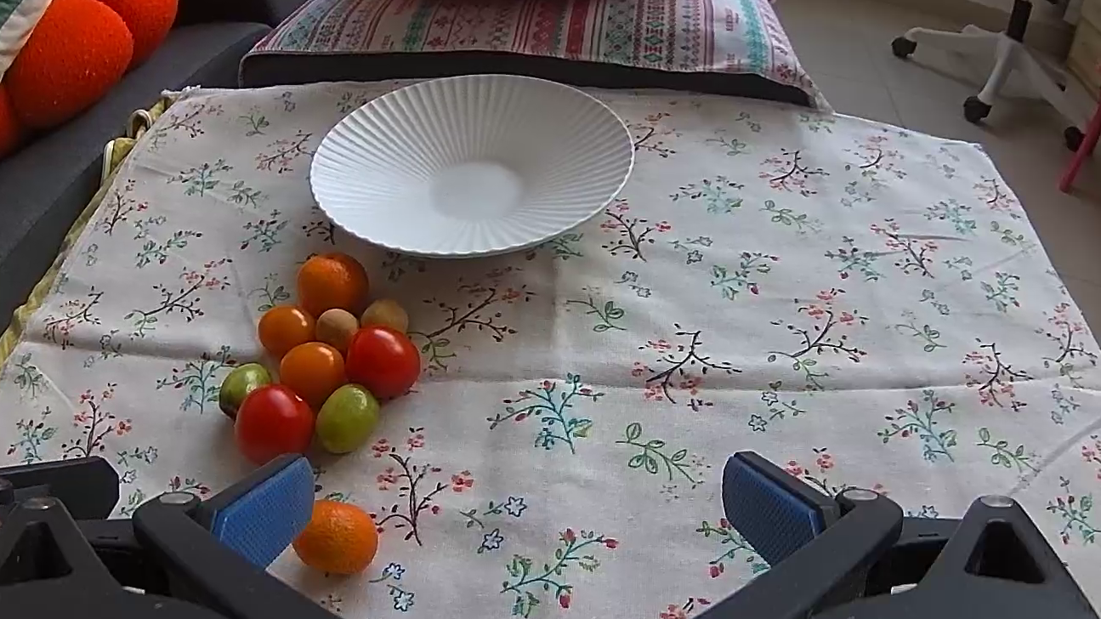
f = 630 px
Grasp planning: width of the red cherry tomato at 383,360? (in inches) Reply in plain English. The red cherry tomato at 383,360 has a width of 1.6 in.
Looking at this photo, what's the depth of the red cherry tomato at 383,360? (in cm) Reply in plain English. The estimated depth of the red cherry tomato at 383,360 from the camera is 31.1 cm.
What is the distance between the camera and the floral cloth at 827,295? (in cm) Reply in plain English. The distance from the camera to the floral cloth at 827,295 is 35.9 cm.
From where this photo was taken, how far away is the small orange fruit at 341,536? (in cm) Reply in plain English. Measured from the camera, the small orange fruit at 341,536 is 24.3 cm away.
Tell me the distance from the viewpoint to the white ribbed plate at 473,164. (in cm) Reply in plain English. The camera sees the white ribbed plate at 473,164 at a depth of 45.3 cm.
